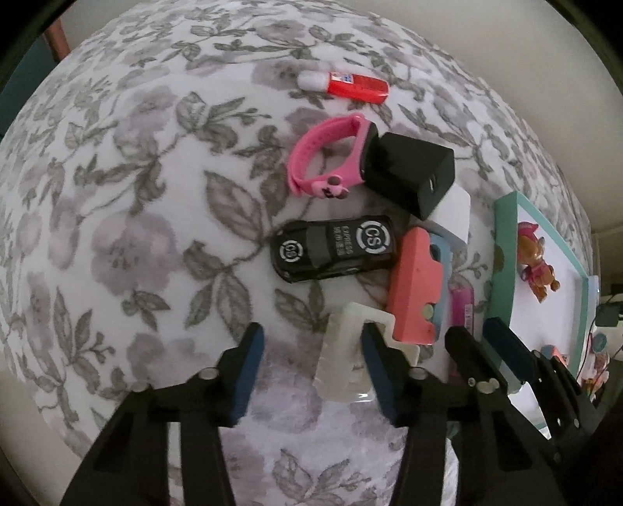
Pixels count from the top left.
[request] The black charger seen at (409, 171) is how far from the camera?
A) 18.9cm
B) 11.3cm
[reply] B)
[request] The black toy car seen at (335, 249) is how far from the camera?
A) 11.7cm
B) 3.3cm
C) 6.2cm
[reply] A)
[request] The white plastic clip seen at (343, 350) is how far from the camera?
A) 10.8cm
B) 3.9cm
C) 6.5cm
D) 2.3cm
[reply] A)
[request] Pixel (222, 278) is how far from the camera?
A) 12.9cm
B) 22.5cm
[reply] A)
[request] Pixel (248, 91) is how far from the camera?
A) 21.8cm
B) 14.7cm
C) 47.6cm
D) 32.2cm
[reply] B)
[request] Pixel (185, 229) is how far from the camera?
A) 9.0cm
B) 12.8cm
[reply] B)
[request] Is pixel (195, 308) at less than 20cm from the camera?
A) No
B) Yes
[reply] B)
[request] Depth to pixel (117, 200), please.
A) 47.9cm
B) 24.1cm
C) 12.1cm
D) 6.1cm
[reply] C)
